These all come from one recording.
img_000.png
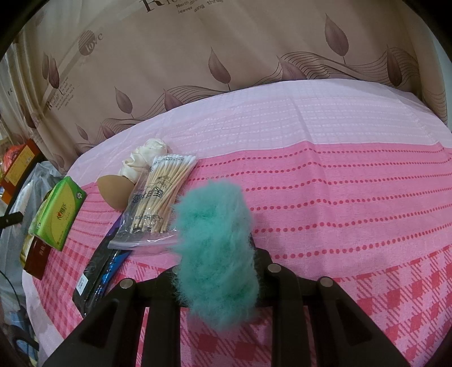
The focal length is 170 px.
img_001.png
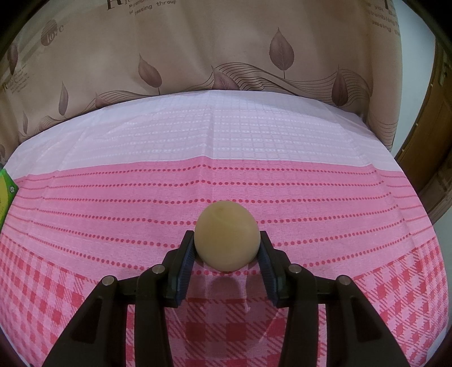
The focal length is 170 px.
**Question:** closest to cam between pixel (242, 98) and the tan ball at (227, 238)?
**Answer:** tan ball at (227, 238)

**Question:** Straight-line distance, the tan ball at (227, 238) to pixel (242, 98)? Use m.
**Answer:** 0.278

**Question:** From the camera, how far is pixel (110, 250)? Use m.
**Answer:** 0.116

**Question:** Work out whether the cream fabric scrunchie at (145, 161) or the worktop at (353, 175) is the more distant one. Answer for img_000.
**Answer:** cream fabric scrunchie

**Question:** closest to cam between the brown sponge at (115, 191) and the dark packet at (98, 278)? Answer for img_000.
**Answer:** dark packet

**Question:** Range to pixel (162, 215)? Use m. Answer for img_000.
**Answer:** 0.151

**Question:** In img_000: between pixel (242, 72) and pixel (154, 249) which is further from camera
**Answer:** pixel (242, 72)

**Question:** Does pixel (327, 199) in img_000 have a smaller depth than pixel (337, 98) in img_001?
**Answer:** Yes

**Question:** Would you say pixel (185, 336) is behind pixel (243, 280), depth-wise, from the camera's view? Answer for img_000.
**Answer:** Yes

